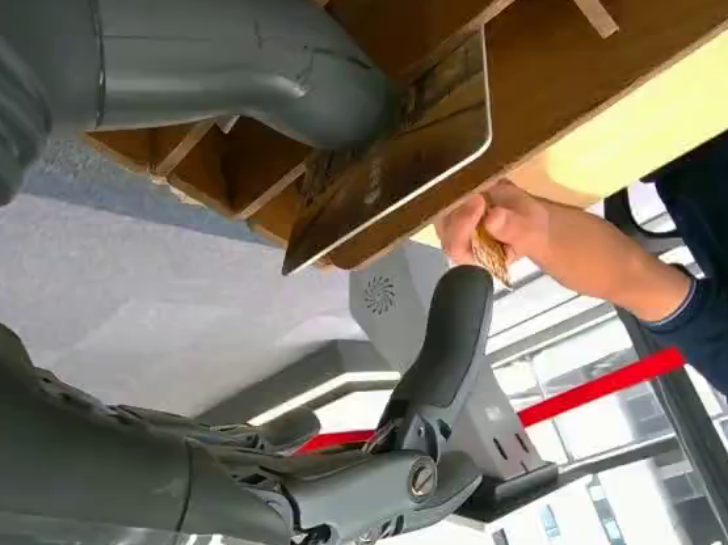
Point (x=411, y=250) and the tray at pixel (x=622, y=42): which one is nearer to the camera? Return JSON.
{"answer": "tray at pixel (x=622, y=42)"}
